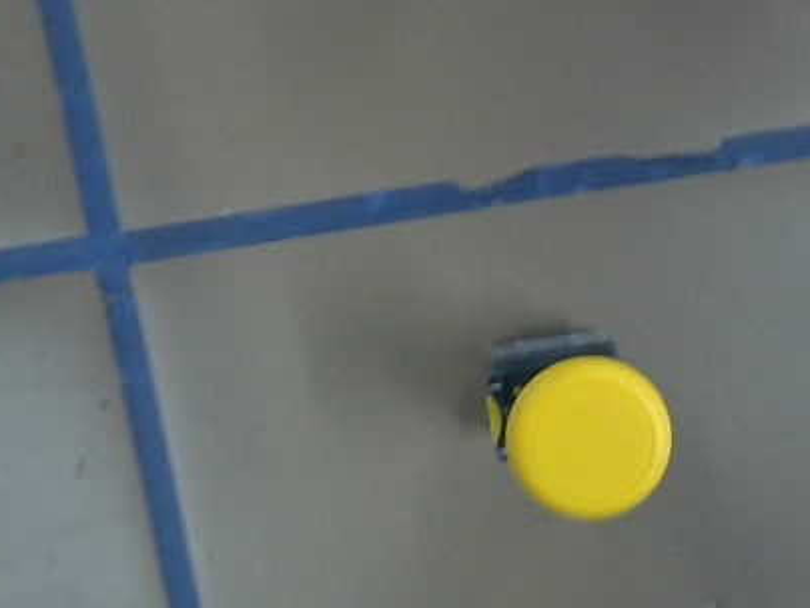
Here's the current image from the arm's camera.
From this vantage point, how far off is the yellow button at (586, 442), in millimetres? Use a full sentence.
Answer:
The estimated depth of the yellow button at (586, 442) from the camera is 212 mm.
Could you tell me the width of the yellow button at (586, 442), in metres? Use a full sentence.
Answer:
The width across the yellow button at (586, 442) works out to 0.037 m.
